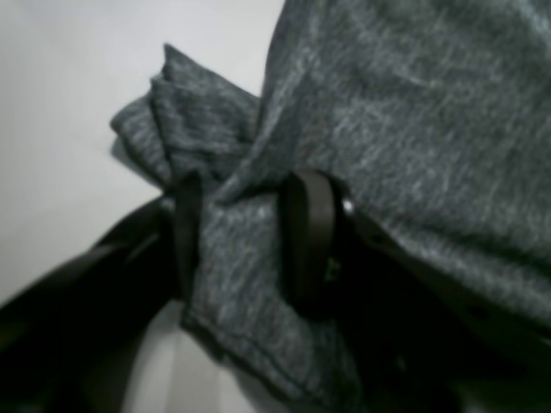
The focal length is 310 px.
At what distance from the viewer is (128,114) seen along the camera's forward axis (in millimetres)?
115

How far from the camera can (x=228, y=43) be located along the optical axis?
129 millimetres

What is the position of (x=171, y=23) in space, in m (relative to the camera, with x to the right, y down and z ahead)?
(-0.044, -0.077, 0.128)

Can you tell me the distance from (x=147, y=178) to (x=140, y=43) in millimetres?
58

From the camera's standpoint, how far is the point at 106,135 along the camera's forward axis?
11.9 centimetres

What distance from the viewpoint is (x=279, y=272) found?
0.110 metres

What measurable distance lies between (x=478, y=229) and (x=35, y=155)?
0.559ft

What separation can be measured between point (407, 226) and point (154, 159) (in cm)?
9.6

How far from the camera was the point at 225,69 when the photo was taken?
0.416 ft

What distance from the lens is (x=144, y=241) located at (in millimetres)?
78

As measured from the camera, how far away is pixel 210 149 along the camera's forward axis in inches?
4.40

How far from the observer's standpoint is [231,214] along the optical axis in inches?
4.29

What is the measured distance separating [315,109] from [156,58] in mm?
69

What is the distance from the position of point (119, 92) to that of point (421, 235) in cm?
13.0

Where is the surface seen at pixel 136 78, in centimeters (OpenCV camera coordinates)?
(-5.7, -5.2, 12.4)

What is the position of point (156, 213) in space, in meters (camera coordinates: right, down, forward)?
(-0.033, 0.002, 0.085)

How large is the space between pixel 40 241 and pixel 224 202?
0.237ft

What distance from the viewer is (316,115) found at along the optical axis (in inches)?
4.88
